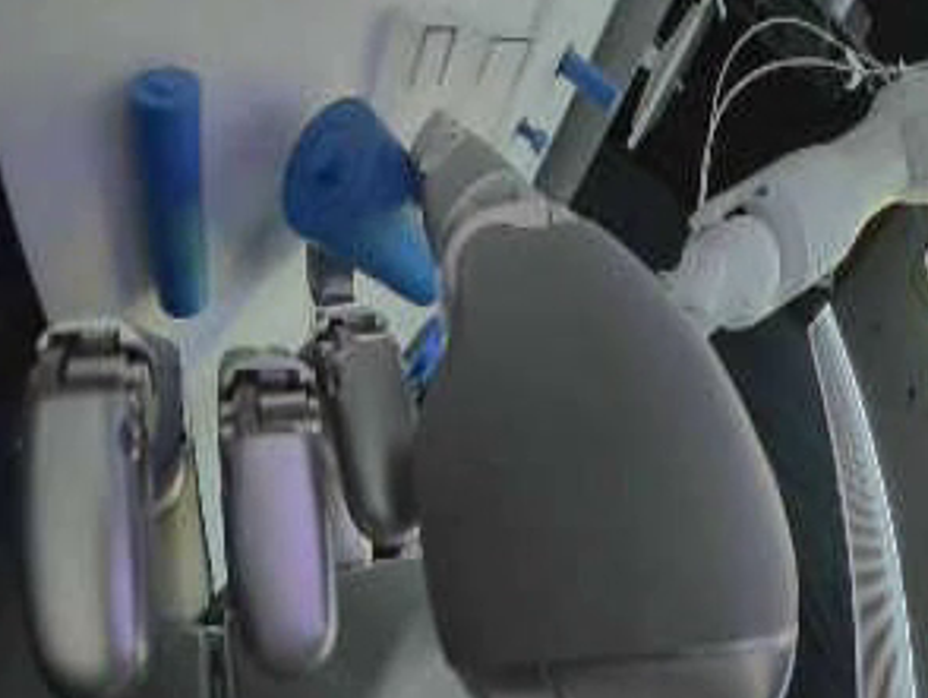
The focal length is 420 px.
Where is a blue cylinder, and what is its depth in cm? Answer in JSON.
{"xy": [168, 184], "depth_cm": 7.4}
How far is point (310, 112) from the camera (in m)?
0.119
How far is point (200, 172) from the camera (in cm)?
8.0
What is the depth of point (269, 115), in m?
0.107
